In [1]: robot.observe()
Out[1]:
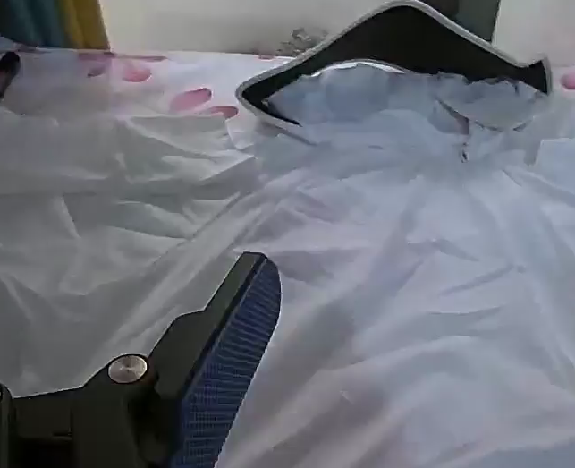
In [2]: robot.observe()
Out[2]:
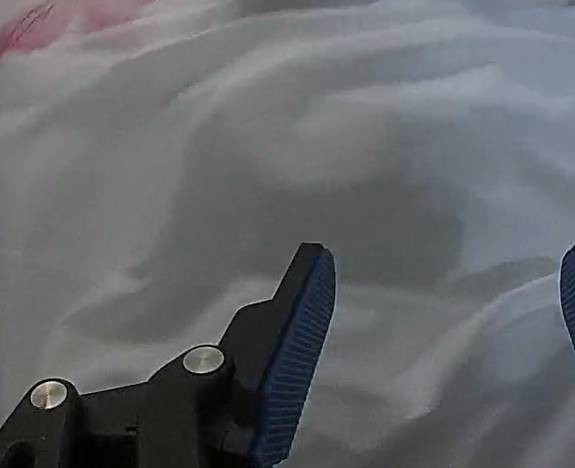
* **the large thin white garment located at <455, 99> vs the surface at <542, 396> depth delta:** 5.3 centimeters
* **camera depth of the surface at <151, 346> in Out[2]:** 15.6 centimeters
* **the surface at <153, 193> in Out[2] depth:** 18.0 centimeters
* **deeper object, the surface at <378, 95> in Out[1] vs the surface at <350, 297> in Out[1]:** The surface at <378, 95> in Out[1]
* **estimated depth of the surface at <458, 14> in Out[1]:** 56.1 centimeters
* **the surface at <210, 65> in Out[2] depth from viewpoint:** 20.7 centimeters
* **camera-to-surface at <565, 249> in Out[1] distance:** 32.5 centimeters
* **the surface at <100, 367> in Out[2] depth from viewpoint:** 15.0 centimeters
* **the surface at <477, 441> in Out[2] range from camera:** 14.5 centimeters
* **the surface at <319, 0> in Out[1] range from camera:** 176.1 centimeters
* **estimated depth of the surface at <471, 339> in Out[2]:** 15.9 centimeters
